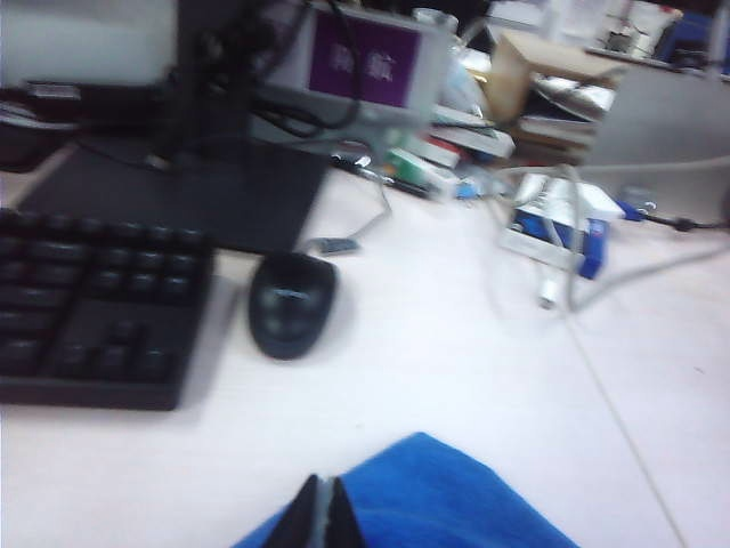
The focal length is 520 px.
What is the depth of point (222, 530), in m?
0.244
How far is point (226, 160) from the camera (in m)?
0.538
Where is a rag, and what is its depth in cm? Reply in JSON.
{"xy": [434, 502], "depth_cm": 23.9}
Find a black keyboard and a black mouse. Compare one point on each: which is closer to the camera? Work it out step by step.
Black keyboard: at (97, 320), depth ≈ 30.0 cm
Black mouse: at (291, 303), depth ≈ 33.7 cm
Depths: 30.0 < 33.7
Answer: black keyboard
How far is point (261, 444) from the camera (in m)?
0.285
